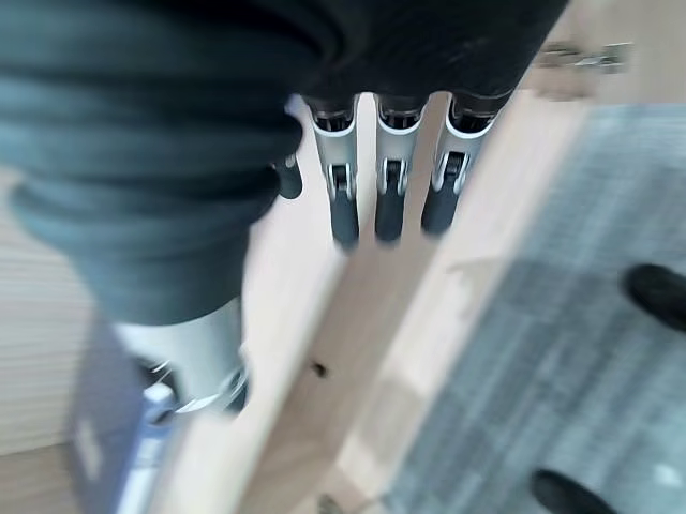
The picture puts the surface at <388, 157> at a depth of 141 millimeters.
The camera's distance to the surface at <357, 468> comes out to 699 millimeters.
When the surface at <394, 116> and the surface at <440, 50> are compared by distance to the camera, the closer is the surface at <440, 50>.
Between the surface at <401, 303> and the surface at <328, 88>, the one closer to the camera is the surface at <328, 88>.
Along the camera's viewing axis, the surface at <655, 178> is 512 millimeters out.
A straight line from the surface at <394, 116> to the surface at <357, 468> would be 739 millimeters long.
